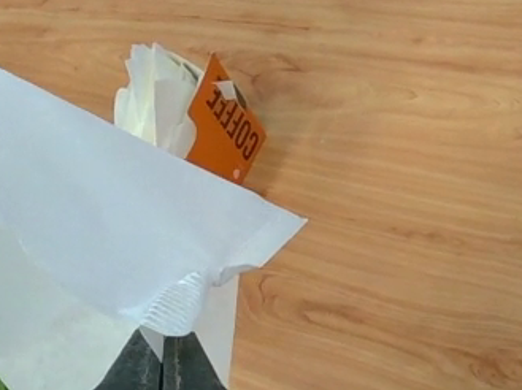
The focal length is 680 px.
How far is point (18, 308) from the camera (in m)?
0.170
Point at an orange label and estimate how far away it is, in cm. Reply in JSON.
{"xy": [227, 145], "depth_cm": 55.6}
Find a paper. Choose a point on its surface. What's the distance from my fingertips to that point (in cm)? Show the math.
Where the fingertips would meet: pixel (135, 338), depth: about 14.9 cm
Paper: pixel (107, 240), depth: about 15.6 cm
Forward = object depth - fingertip depth = 15.6 - 14.9 = 0.7 cm
Right of the fingertips: about -0.7 cm
Down from the fingertips: about -2.2 cm
Distance = sqrt(forward^2 + right^2 + down^2) = sqrt(0.7^2 + (-0.7)^2 + (-2.2)^2) = 2.4 cm
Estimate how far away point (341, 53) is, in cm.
59.7
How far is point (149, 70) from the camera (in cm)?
50.2
